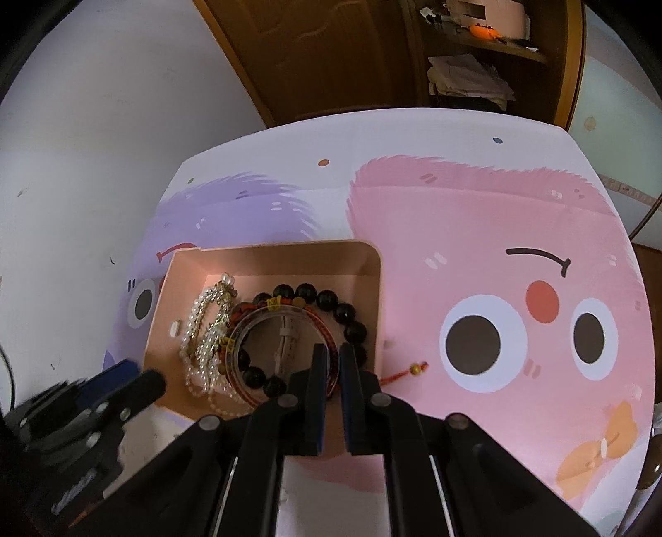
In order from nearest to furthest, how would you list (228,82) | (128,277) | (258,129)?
(128,277) < (228,82) < (258,129)

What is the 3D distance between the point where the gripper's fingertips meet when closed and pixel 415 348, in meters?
0.064

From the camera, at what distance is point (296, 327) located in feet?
0.579

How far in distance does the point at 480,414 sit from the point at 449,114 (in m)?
0.339

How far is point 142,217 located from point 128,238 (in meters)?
0.092

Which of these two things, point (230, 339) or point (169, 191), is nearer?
point (230, 339)

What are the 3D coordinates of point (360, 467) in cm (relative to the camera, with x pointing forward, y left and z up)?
(13.5, -1.9, -12.2)

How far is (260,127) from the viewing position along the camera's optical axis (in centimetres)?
121.9

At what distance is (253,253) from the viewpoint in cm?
18.0

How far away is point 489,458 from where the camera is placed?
48 mm

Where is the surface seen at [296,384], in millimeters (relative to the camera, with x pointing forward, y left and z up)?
(90, 13, -38)

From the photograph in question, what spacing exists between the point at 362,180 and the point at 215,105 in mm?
1108

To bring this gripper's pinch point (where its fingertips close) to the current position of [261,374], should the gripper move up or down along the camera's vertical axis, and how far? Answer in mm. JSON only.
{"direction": "down", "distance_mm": 21}

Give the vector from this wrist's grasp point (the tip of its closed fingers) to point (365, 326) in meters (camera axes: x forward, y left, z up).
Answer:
(0.035, -0.021, 0.009)

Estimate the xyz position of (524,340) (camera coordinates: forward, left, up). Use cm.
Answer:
(13.8, -13.7, -4.0)

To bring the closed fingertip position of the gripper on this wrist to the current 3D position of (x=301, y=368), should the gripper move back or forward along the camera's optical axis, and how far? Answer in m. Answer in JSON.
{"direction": "forward", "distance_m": 0.038}

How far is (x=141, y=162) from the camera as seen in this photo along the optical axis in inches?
23.49

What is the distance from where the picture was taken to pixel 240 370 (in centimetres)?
15.4

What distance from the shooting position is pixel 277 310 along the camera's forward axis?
0.151m

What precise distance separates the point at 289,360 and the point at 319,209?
5.53 inches

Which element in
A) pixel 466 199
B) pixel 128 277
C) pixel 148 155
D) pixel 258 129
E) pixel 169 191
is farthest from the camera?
pixel 258 129

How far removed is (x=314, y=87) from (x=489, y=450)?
1436mm

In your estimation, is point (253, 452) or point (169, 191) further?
point (169, 191)

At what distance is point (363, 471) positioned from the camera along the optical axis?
0.438 feet

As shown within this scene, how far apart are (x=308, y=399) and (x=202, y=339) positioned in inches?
5.08

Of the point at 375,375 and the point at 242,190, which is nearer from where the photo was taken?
the point at 375,375

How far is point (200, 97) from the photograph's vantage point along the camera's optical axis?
2.489 ft
